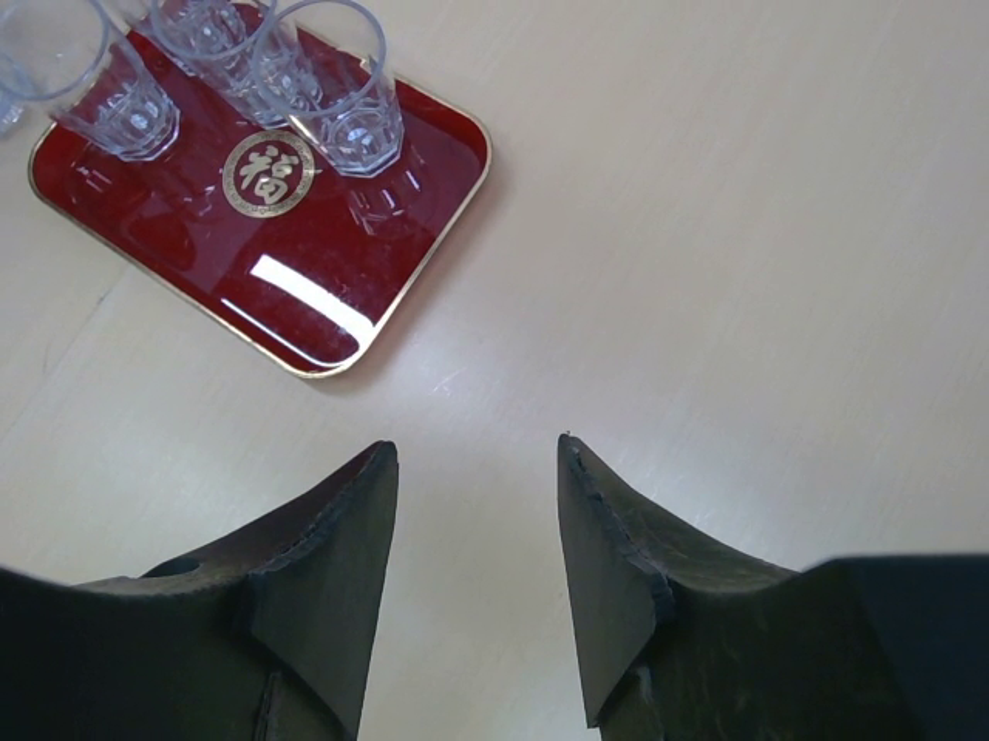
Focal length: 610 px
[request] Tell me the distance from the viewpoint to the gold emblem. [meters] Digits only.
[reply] 0.351
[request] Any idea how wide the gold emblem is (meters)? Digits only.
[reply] 0.055
